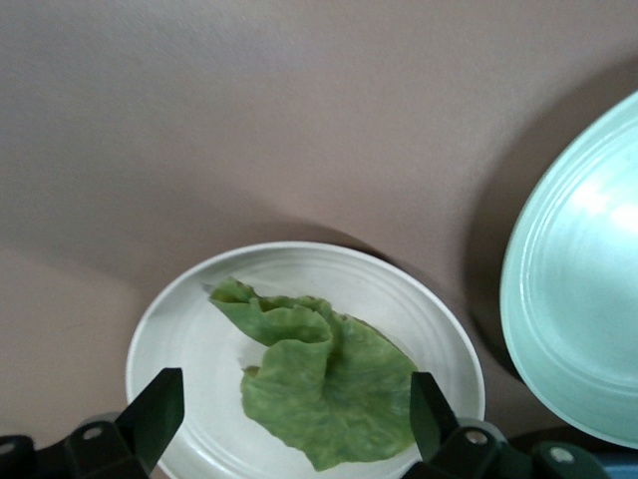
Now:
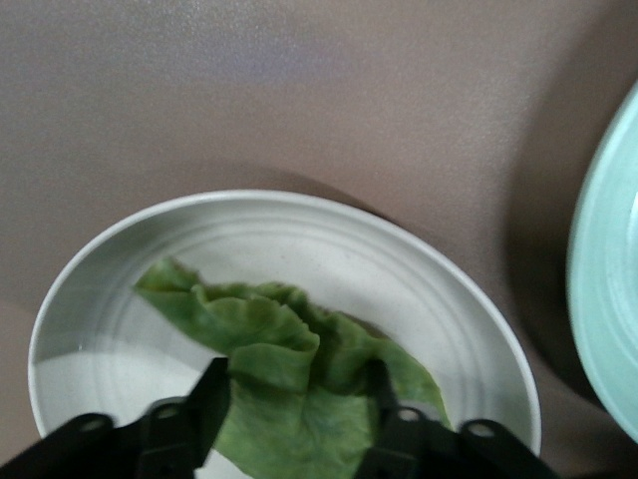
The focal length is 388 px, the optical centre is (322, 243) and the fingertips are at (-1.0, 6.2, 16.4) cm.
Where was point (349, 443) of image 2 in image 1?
[354, 413]
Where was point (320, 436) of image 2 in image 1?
[334, 406]
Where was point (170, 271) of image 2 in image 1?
[234, 288]
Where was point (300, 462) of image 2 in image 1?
[317, 424]
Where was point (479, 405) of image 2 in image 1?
[446, 384]
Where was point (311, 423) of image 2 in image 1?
[329, 397]
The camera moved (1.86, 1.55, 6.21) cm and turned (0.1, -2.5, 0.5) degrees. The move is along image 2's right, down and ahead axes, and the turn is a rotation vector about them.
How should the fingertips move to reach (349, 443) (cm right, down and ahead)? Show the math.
Same point in image 1: (354, 413)
Lens distortion: small
Without the rotation = (354, 413) rotated by (-0.1, 2.5, -0.5) degrees = (373, 414)
Shift in y = 414 − 443 = -29 px
Pixels from centre = 414 − 243 = 171 px
Depth = (focal length × move down − pixels from centre × move ahead) ÷ shift = (388 × 1.55 − 171 × 6.21) ÷ (-29) = (601.4 − 1061.91) ÷ (-29) = -460.51 ÷ (-29) = 15.9 cm
Right of the camera = (x − centre x) × depth ÷ focal length = (349 − 322) × 15.9 ÷ 388 = 1.1 cm
Down from the camera = (y − centre y) × depth ÷ focal length = (443 − 243) × 15.9 ÷ 388 = 8.2 cm
From the fingertips = (right, down, depth) − fingertips = (1.1, 8.2, 15.9) − (-1.0, 6.2, 16.4) = (2.1, 2.0, -0.5) cm
Would the fingertips close on that exact spot? no
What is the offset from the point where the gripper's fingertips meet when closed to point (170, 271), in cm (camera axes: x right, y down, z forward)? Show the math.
Same point in image 1: (234, 288)
Lens distortion: small
Without the rotation = (234, 288) rotated by (-0.1, 2.5, -0.5) degrees = (252, 289)
Shift in x = 252 − 170 = 82 px
Pixels from centre = 252 − 322 = -70 px
Depth = (focal length × move right − pixels from centre × move ahead) ÷ shift = (388 × 1.86 − (-70) × 6.21) ÷ 82 = (721.68 − (-434.7)) ÷ 82 = 1156.38 ÷ 82 = 14.1 cm
Right of the camera = (x − centre x) × depth ÷ focal length = (170 − 322) × 14.1 ÷ 388 = -5.5 cm
Down from the camera = (y − centre y) × depth ÷ focal length = (271 − 243) × 14.1 ÷ 388 = 1.0 cm
From the fingertips = (right, down, depth) − fingertips = (-5.5, 1.0, 14.1) − (-1.0, 6.2, 16.4) = (-4.5, -5.2, -2.3) cm
Would the fingertips close on that exact spot? no
